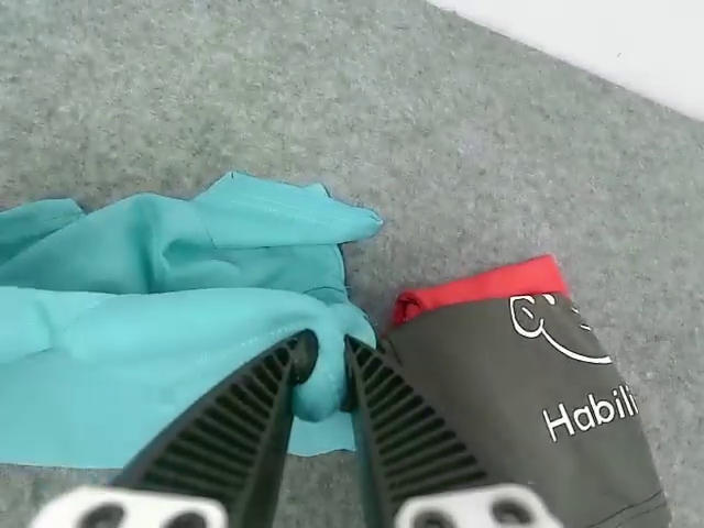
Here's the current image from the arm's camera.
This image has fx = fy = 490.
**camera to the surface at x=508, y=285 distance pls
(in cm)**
34.6

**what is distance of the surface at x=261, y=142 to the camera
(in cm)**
33.8

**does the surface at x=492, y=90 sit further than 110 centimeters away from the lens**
nope

